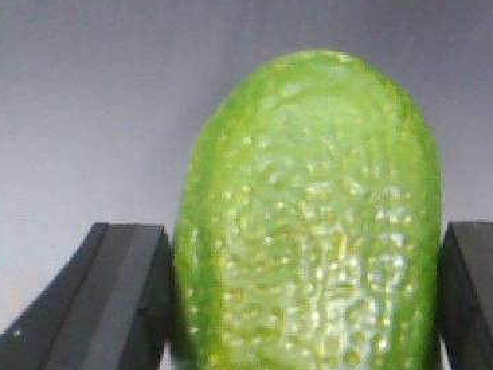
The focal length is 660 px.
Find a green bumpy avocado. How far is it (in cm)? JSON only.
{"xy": [304, 338], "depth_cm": 10.0}
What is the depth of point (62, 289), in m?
0.094
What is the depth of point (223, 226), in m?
0.109
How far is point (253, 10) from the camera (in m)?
0.239
